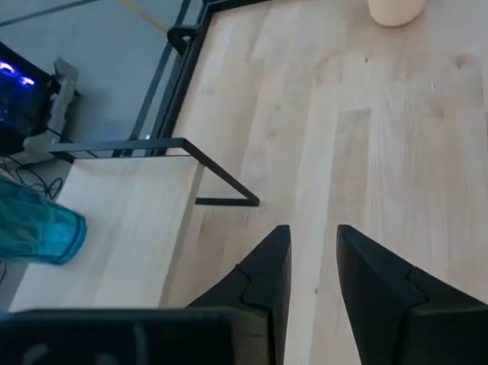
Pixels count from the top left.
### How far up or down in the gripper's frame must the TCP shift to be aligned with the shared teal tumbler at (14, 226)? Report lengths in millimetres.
Move the gripper 82 millimetres down.

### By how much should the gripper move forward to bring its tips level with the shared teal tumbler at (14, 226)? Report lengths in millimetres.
That'd be 167 millimetres.

